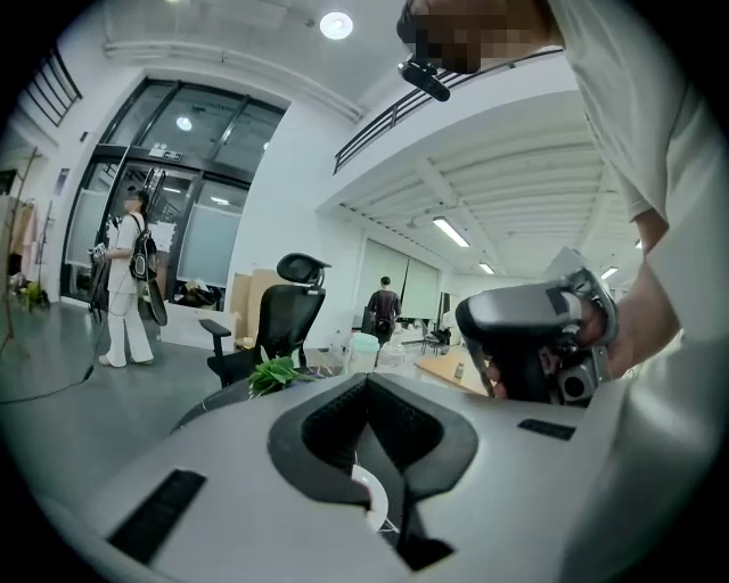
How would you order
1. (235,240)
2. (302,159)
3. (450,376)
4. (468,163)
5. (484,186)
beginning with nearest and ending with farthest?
(450,376), (468,163), (484,186), (235,240), (302,159)

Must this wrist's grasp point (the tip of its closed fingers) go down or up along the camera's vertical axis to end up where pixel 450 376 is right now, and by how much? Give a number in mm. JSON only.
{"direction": "down", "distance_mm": 673}

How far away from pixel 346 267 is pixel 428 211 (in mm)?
1846

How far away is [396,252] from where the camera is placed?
4.375 m

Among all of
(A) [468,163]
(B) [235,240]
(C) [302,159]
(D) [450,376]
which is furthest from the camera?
(C) [302,159]

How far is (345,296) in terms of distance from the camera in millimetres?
3448

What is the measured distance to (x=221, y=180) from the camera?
6.935ft

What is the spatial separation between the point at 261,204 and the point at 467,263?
5.817m

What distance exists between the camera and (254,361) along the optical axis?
774 mm

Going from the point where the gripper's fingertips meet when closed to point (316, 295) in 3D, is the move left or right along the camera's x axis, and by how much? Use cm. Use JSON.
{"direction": "left", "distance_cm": 28.6}

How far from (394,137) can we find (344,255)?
7.355 ft

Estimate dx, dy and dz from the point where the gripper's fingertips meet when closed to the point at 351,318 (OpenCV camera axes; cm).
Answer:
(-26.2, 49.9, 347.2)

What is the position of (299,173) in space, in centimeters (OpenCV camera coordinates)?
(-114.5, -210.9, 261.4)

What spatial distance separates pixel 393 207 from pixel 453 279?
4.436 m

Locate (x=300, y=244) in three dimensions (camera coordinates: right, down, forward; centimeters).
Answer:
(-108.5, -82.1, 280.5)

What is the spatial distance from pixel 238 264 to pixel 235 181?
58.94 inches

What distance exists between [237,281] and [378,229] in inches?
117.78

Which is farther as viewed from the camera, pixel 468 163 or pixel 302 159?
pixel 302 159

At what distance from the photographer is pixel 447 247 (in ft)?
14.068

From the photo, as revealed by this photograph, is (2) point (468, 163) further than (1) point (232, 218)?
No

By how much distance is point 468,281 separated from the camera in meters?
5.632

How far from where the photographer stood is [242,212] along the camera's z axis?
95.42 inches

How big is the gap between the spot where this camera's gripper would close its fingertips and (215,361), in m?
1.255

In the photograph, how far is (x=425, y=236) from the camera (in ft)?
12.923

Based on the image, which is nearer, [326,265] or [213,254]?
[326,265]

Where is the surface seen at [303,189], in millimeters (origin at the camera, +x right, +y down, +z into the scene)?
(-1058, -1815, 2702)

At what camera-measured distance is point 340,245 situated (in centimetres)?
326.4
